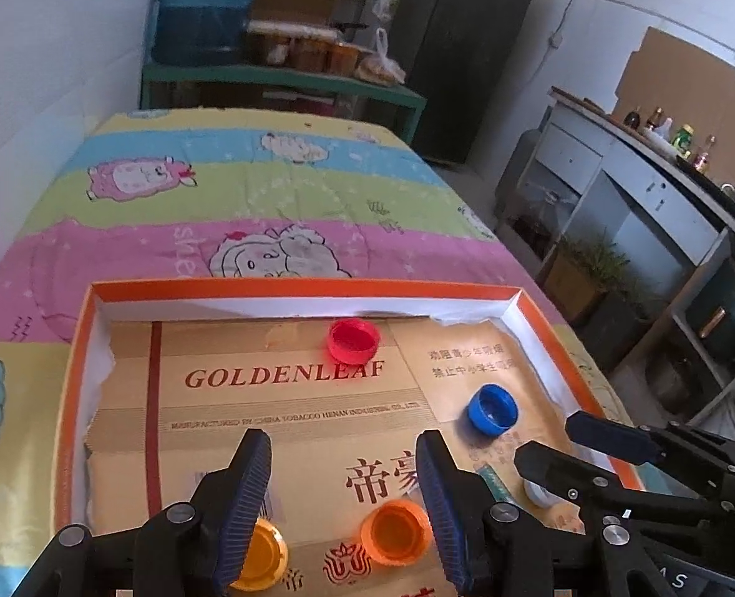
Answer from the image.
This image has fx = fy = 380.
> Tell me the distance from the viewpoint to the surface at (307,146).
From the lens, the surface at (307,146) is about 488 mm away.
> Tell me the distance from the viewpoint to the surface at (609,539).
From the lens, the surface at (609,539) is about 57 mm away.
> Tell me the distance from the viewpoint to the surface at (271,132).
From the lens, the surface at (271,132) is about 500 mm away.
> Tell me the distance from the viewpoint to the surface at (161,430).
From the lens, the surface at (161,430) is about 152 mm away.
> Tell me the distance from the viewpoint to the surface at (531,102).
From the lens, the surface at (531,102) is about 1953 mm away.
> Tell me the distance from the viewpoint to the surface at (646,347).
From the lens, the surface at (646,347) is about 1040 mm away.
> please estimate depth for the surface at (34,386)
Judging by eye, the surface at (34,386) is 144 mm from the camera.
